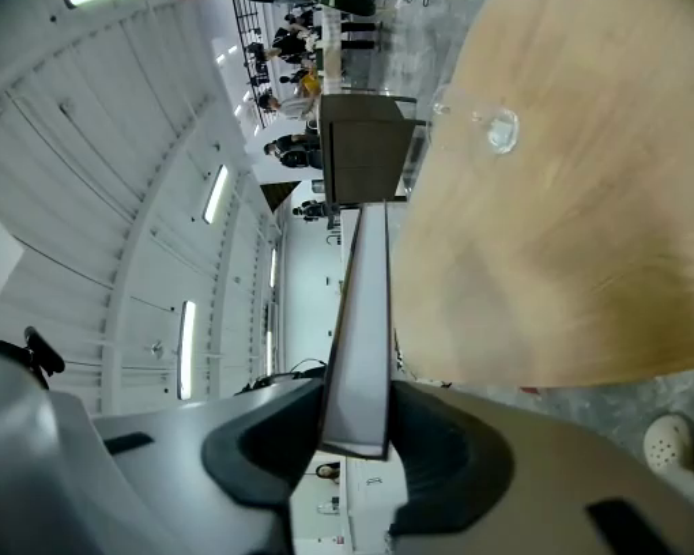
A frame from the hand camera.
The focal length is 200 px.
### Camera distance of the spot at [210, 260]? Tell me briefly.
The range from the camera to the spot at [210, 260] is 2952 millimeters.

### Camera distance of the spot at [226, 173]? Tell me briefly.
The range from the camera to the spot at [226, 173] is 2830 millimeters.

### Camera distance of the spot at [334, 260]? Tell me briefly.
The range from the camera to the spot at [334, 260] is 5502 millimeters.

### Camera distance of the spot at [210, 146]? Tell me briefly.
The range from the camera to the spot at [210, 146] is 2736 millimeters.

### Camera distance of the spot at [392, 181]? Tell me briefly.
The range from the camera to the spot at [392, 181] is 1486 millimeters.

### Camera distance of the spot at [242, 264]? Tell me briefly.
The range from the camera to the spot at [242, 264] is 4060 millimeters.

